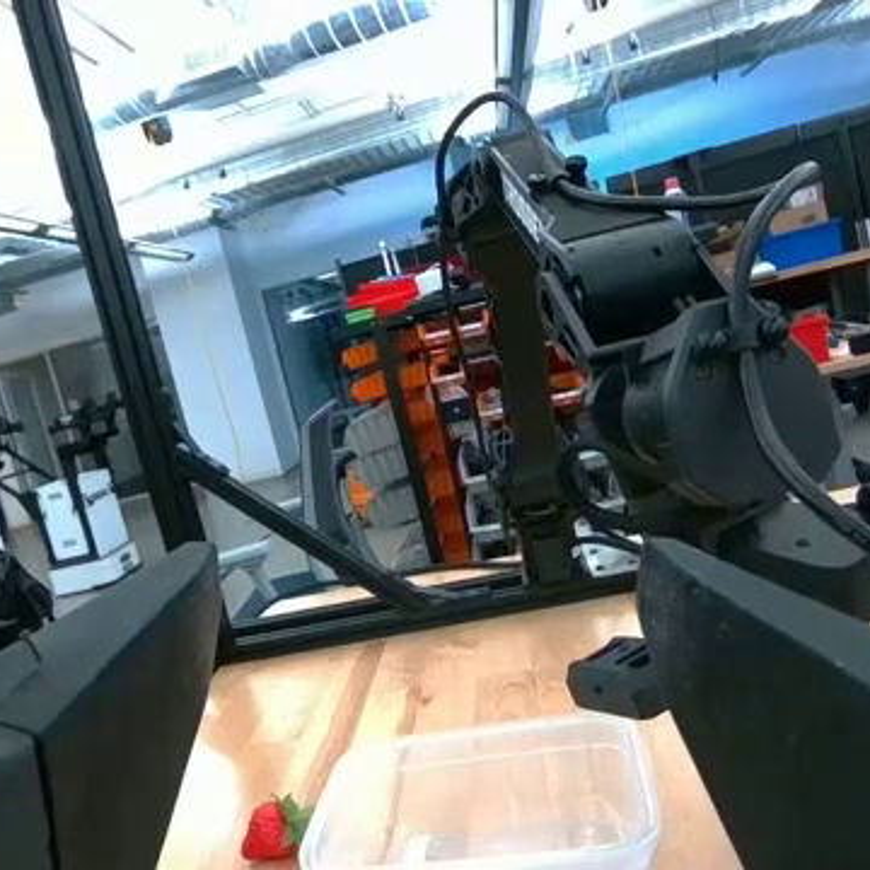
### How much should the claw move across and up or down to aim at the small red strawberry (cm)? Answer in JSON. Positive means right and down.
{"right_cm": -5.5, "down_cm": 32.8}

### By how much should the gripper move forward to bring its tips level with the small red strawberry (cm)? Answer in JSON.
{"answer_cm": 25.7}

